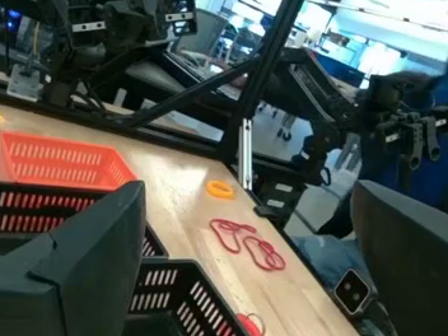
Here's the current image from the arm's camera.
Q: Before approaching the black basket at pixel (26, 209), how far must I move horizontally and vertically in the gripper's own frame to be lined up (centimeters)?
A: Left: 19.6 cm, then down: 16.8 cm.
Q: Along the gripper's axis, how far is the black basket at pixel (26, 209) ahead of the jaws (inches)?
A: 10.3 in.
